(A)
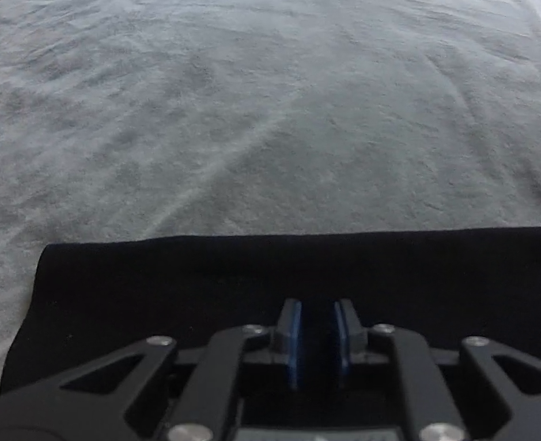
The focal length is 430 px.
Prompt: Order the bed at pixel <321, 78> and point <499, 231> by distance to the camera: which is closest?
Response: point <499, 231>

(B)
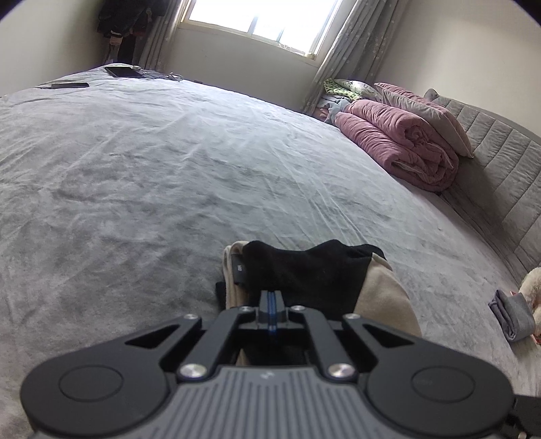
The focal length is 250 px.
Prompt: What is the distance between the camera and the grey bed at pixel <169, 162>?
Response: 36.2 cm

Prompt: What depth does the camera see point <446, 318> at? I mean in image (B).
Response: 31.3 cm

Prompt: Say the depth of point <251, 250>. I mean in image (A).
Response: 19.1 cm

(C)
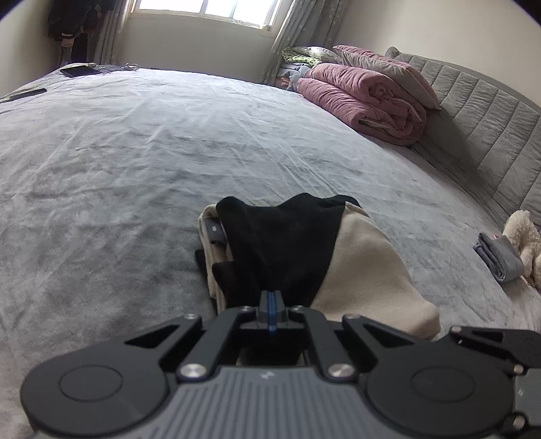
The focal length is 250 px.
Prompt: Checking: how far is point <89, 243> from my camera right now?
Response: 18.2 cm

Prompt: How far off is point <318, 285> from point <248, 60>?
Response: 257.8 cm

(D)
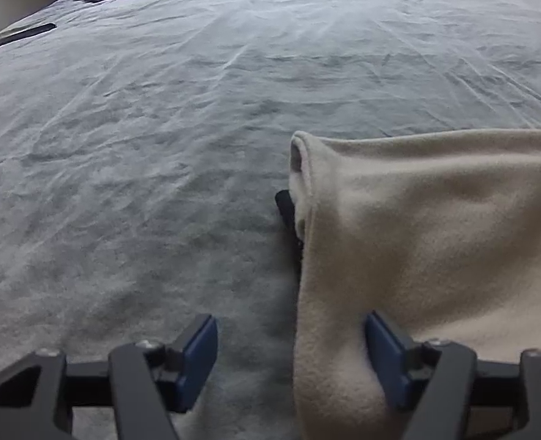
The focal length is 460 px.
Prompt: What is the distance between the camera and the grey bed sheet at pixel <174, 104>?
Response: 37.9 cm

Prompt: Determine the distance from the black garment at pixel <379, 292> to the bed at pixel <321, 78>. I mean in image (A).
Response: 18.0 cm

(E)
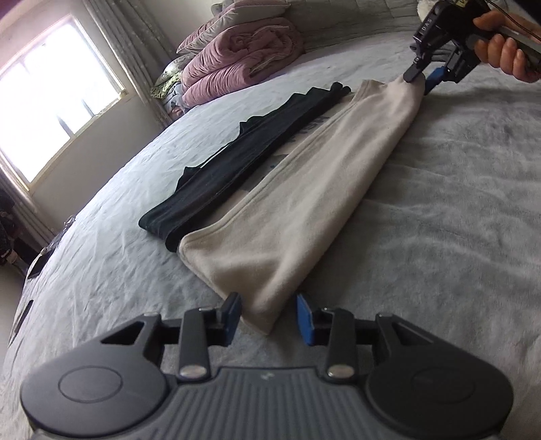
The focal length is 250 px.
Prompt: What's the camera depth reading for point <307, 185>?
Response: 23.3 cm

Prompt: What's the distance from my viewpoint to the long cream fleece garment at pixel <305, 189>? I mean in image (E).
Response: 22.9 cm

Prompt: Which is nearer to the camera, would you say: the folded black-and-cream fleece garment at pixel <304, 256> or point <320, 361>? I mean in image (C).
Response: point <320, 361>

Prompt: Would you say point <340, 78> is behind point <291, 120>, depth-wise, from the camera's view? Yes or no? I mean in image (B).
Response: yes

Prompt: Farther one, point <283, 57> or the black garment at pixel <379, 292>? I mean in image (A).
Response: point <283, 57>

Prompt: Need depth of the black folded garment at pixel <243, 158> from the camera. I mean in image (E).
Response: 34.2 cm

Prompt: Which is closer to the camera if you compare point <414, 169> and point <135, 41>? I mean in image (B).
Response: point <414, 169>

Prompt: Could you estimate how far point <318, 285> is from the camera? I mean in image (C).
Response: 18.6 cm

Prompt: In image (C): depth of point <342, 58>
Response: 123.8 cm

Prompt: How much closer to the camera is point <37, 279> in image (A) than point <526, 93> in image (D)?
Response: 17.6 cm

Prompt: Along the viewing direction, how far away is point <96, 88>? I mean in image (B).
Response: 65.1 cm

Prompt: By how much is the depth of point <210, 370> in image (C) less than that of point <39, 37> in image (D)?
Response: 77.4 cm

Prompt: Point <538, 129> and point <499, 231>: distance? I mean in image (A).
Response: 12.1 cm

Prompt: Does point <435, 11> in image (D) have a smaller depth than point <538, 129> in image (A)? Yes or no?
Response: no

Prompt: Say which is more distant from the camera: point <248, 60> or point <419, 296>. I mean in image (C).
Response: point <248, 60>

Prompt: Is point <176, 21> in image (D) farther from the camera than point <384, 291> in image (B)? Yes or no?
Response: yes

